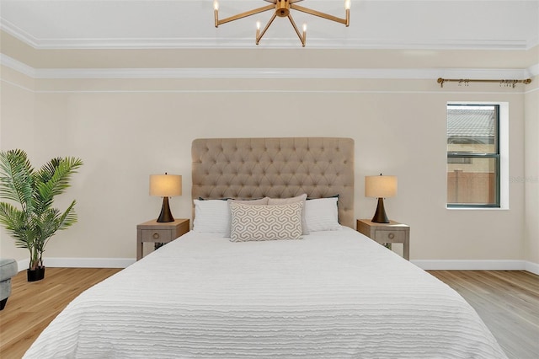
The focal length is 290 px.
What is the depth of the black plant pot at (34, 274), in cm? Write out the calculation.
Edge pixels: (26, 273), (44, 273)
Physical span ~ 20.0 cm
Span in the image = 44 - 26 = 18 px
Distance = focal length * physical span / span in the image = 290 * 20.0 / 18 = 322.2 cm
